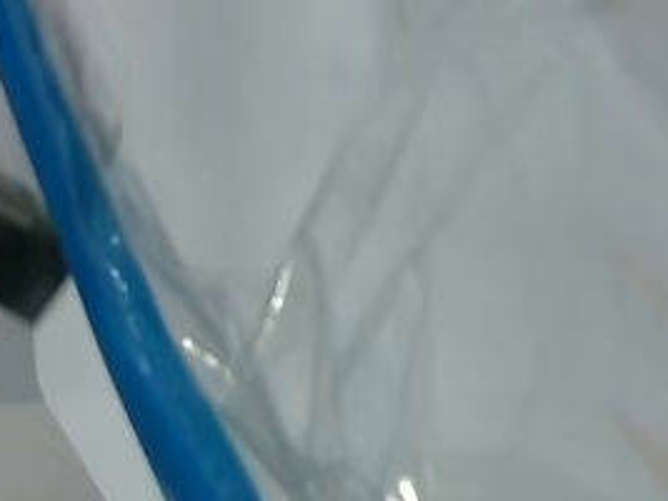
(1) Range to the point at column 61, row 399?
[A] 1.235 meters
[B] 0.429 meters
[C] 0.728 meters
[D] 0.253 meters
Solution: C
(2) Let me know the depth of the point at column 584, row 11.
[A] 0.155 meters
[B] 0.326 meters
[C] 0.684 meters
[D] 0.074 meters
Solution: B
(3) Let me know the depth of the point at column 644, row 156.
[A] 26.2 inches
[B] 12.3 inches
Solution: B
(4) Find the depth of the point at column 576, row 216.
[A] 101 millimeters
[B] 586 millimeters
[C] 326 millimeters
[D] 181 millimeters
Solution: C
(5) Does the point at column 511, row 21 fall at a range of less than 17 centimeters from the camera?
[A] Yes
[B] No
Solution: B
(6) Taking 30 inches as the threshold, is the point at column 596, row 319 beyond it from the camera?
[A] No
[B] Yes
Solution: A
